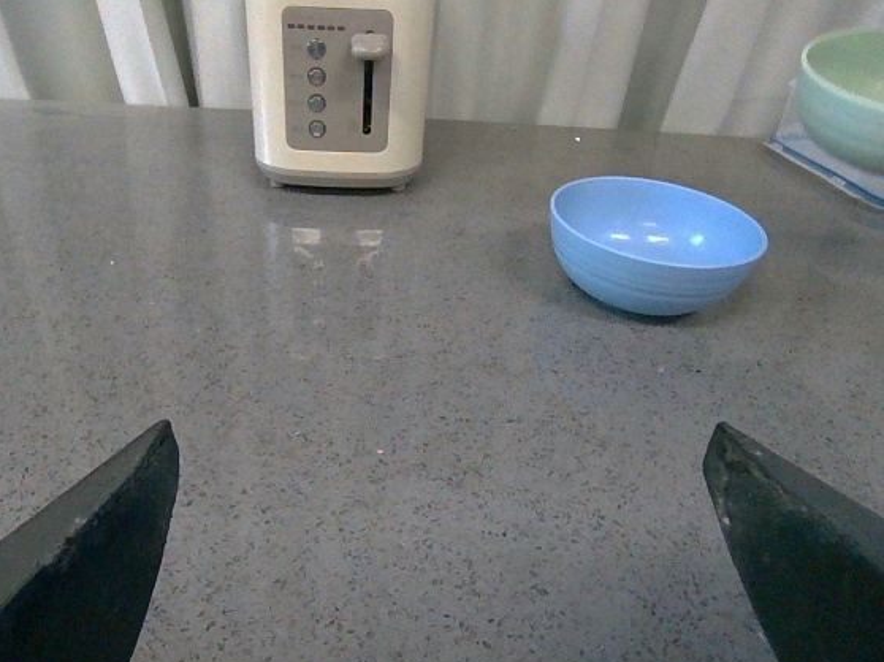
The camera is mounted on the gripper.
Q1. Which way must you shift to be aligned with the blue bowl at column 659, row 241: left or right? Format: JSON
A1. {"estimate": "right"}

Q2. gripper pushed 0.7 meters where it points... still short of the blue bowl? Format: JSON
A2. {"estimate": false}

